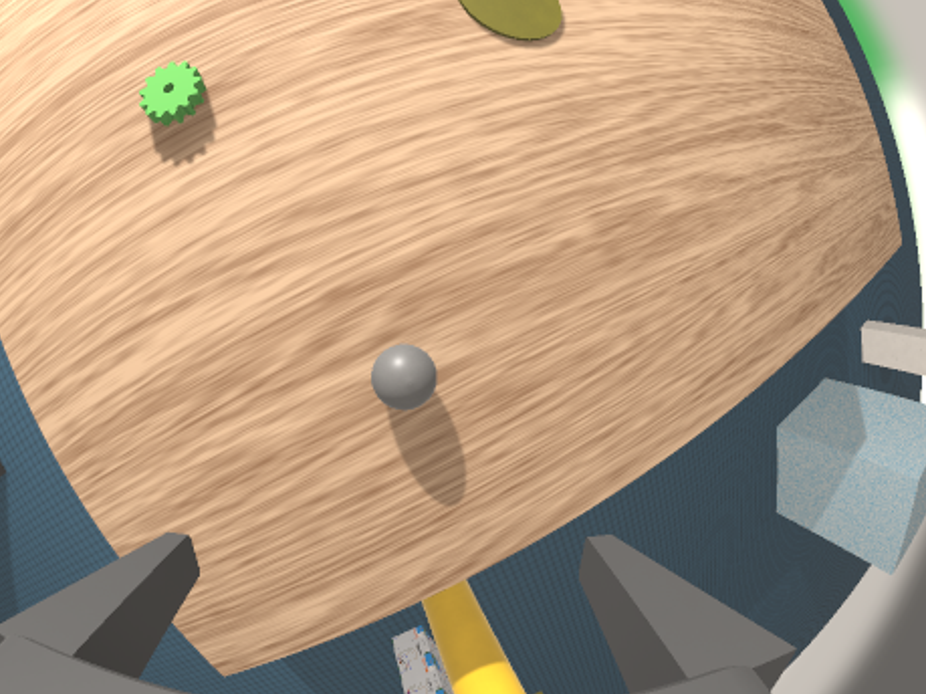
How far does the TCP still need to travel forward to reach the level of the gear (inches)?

6.5 inches

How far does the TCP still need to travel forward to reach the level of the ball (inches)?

6.5 inches

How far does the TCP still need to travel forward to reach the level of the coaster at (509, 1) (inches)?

9.0 inches

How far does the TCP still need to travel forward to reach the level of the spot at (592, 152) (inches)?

9.5 inches

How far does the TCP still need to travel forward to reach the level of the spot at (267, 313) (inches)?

7.5 inches

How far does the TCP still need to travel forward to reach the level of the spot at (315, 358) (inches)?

7.7 inches

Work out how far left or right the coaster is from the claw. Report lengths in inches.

right: 3.3 inches

